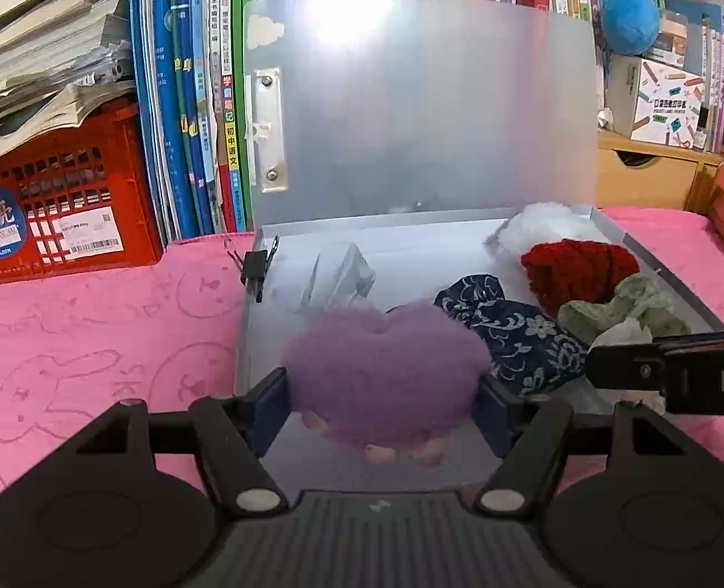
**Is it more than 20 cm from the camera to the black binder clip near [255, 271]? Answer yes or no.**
Yes.

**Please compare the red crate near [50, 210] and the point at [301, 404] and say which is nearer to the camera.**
The nearer one is the point at [301, 404].

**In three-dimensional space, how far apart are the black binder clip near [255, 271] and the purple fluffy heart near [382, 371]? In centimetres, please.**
It's about 15.7 cm.

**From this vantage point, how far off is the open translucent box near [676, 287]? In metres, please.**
Close to 0.245 m.

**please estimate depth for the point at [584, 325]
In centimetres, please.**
It's about 21.1 cm away.

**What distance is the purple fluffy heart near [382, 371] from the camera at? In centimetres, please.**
The depth is 12.9 cm.

